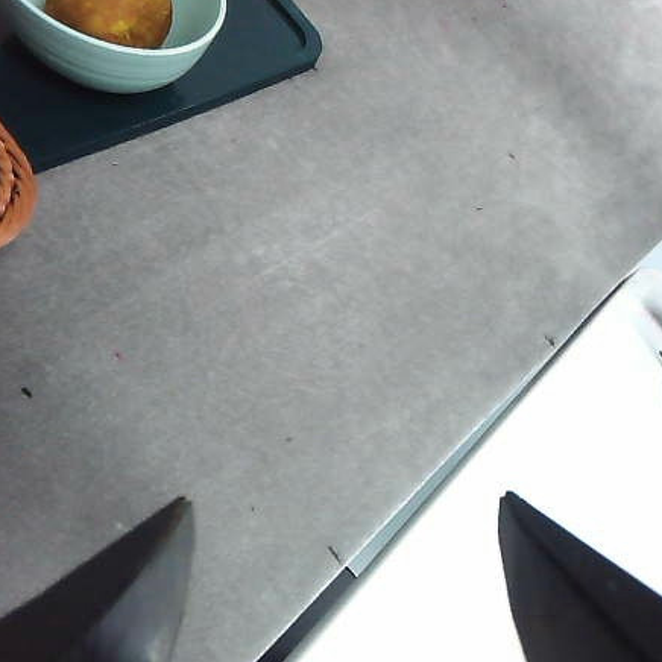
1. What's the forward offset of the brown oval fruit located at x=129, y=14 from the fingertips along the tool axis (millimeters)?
~298 mm
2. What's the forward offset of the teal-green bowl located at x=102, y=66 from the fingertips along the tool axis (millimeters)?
~267 mm
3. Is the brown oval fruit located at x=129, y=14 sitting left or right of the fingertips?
left
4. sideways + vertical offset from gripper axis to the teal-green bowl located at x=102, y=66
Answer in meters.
left: 0.123 m, up: 0.082 m
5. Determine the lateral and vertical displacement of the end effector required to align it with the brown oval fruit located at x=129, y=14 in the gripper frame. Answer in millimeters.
left: 116 mm, up: 108 mm
